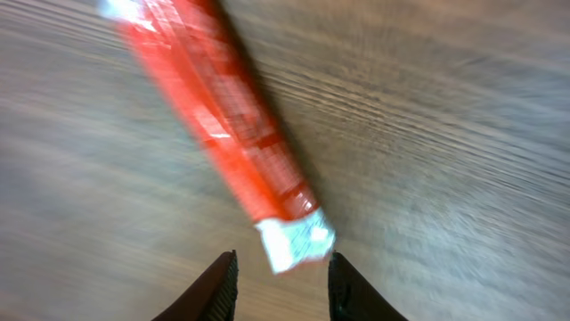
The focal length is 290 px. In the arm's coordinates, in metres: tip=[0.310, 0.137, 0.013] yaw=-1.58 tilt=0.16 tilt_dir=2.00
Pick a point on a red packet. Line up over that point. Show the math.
Red packet: at (173, 29)
Going straight down, the gripper lands at: (288, 232)
Error right in the picture ≈ -0.035 m
Error up in the picture ≈ 0.069 m
Picture right, in the arm's axes = (cos(yaw), sin(yaw)) = (cos(-1.58), sin(-1.58)) = (-0.009, -1.000)
Picture up, in the arm's axes = (-sin(yaw), cos(yaw)) = (1.000, -0.009)
Move = error right × picture right + error up × picture up = -0.035 × (-0.009, -1.000) + 0.069 × (1.000, -0.009) = (0.069, 0.034) m
Goal = tip + move = (0.310, 0.137) + (0.069, 0.034) = (0.379, 0.171) m
Length of the move = √(0.069² + 0.034²) = 0.077 m
Lined up before moving (within 0.02 m)? 0.077 ≥ 0.02, so no
